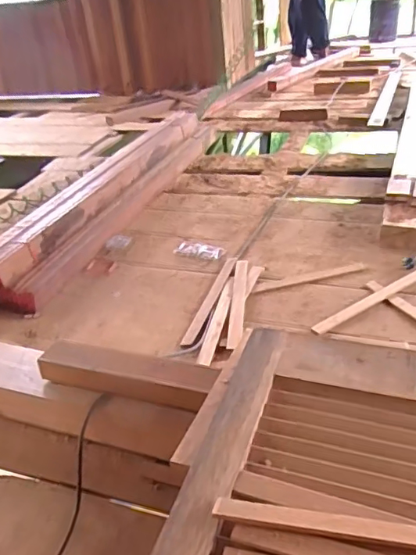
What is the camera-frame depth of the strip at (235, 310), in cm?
128.7
